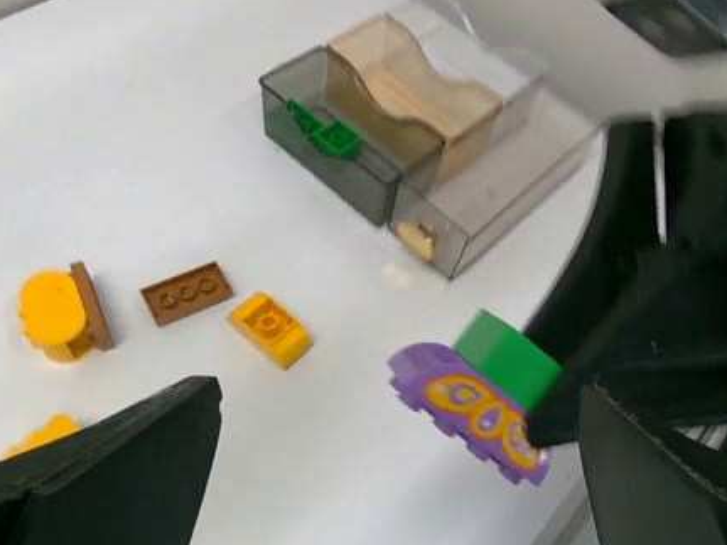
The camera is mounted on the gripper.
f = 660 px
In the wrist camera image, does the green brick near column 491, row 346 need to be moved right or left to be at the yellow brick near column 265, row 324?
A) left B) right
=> A
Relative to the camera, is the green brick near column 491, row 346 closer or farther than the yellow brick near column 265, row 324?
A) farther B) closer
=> B
